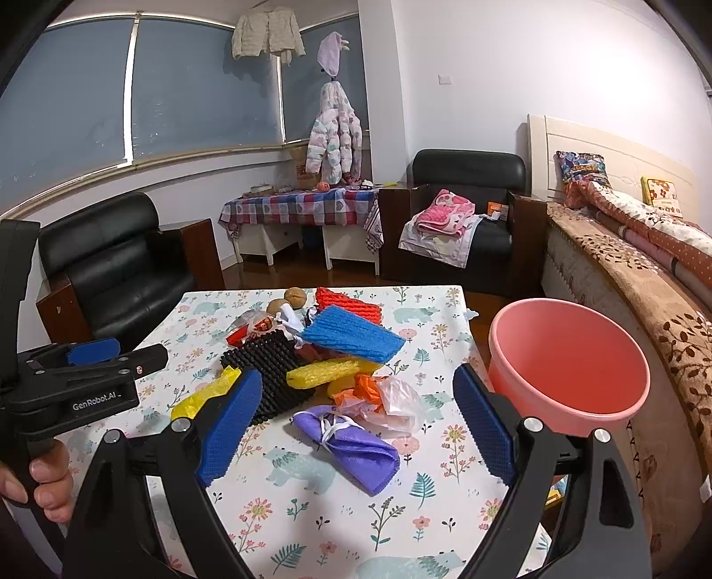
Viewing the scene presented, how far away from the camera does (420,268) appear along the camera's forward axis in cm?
150.9

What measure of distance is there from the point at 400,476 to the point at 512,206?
4.633 feet

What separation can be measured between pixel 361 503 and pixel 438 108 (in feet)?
7.337

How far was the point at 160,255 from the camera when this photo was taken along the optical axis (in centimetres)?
112.5

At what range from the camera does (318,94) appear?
6.597ft

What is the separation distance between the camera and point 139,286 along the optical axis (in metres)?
0.977

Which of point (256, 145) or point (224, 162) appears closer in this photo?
point (224, 162)

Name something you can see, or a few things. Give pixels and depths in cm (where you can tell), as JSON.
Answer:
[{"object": "pink bucket", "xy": [568, 361], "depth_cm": 31.6}, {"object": "orange-and-clear plastic bag", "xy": [383, 397]}, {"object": "folded purple cloth", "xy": [352, 441], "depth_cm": 19.0}]

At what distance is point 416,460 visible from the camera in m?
0.191

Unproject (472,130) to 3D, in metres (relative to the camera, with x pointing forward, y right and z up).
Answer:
(1.626, 0.848, 1.202)

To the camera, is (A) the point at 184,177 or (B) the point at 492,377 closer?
(B) the point at 492,377

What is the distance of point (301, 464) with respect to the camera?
0.638 ft

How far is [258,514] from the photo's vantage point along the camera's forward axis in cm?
14.7

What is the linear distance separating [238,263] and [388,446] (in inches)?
90.56

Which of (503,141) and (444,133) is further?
(444,133)

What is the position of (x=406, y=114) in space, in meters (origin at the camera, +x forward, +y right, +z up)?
(1.722, 0.366, 1.351)

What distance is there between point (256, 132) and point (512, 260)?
90.22 inches

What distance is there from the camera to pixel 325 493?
169 mm
